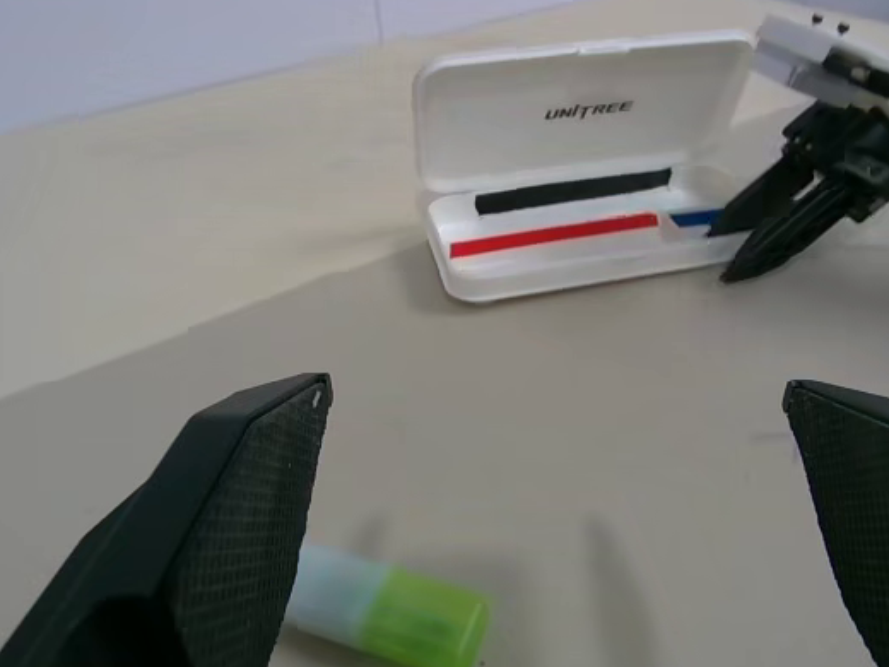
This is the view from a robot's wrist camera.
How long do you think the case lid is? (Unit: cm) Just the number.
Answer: 18.4
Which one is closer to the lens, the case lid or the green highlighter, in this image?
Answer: green highlighter
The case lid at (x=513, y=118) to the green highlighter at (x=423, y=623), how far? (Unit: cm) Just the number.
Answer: 25.8
